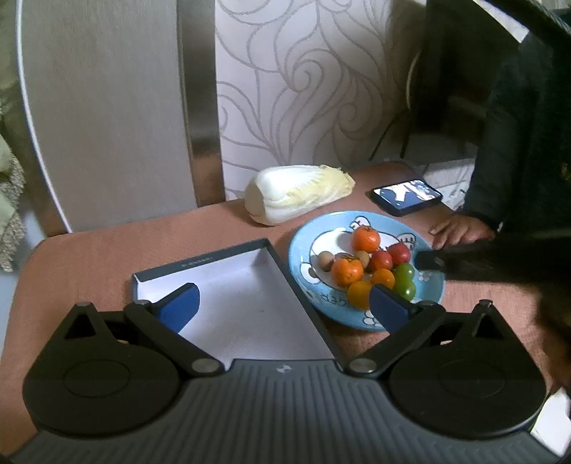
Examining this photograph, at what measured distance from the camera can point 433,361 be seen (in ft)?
0.186

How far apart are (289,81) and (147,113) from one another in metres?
0.284

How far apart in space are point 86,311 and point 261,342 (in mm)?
210

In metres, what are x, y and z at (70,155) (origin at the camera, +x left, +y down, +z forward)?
(0.368, -0.118, 0.334)

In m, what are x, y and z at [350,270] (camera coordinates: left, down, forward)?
(-0.076, 0.053, 0.305)

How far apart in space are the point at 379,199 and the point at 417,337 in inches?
16.99

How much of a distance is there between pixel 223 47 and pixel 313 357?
497 mm

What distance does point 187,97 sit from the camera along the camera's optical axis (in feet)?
1.225

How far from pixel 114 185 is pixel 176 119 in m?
0.164

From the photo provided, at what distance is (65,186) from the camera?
35.7cm

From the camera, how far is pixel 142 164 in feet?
1.349

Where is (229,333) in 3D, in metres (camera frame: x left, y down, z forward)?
(0.060, 0.117, 0.265)

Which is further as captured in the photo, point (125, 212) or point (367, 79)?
point (367, 79)

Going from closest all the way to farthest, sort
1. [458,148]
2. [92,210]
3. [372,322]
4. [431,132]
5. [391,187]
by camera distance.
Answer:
[372,322] < [92,210] < [391,187] < [431,132] < [458,148]

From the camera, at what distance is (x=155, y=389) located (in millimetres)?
49

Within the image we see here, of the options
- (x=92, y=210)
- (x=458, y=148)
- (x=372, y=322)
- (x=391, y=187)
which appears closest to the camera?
(x=372, y=322)

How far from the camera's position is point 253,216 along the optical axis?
1.335 feet

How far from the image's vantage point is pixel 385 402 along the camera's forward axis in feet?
0.154

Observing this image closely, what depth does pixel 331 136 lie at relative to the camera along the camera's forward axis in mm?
612

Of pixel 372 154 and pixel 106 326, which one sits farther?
pixel 372 154

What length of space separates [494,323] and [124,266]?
40.6 centimetres

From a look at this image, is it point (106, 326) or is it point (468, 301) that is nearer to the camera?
point (106, 326)

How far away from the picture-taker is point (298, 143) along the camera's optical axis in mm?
588
